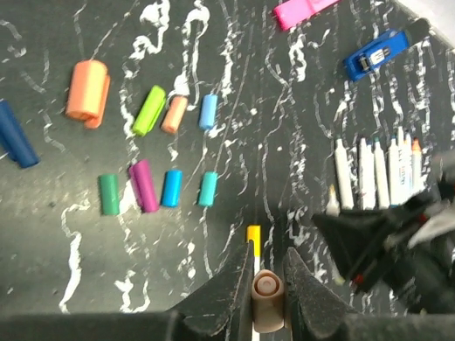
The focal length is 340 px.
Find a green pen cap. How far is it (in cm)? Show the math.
Location: (152, 107)
Edge pixels: (138, 135), (162, 88)
Size in pixels = √((162 - 138)² + (135 - 88)²) = 53 px
Actual size ≈ 4.4 cm
Depth = focal length × actual size / size in pixels = 340 × 4.4 / 53 = 28.2 cm
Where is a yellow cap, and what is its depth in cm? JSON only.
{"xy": [253, 232], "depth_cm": 33.9}
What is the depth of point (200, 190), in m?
0.31
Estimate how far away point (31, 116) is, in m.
0.23
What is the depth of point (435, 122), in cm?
62.0
